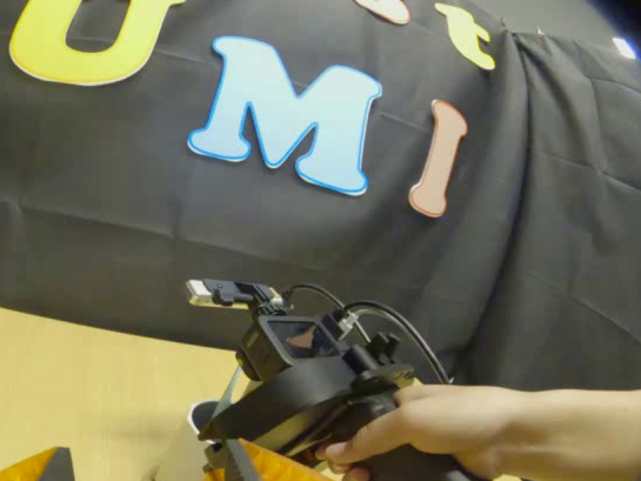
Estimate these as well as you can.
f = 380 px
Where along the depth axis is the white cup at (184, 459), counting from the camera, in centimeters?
Around 27.5 centimeters
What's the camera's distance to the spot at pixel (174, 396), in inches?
Around 19.6 inches
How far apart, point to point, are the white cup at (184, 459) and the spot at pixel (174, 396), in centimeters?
Around 25.0 centimeters
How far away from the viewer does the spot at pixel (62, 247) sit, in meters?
Around 0.644 meters
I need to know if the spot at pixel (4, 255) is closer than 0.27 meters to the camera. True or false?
False
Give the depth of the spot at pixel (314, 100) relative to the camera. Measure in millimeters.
Around 873 millimeters
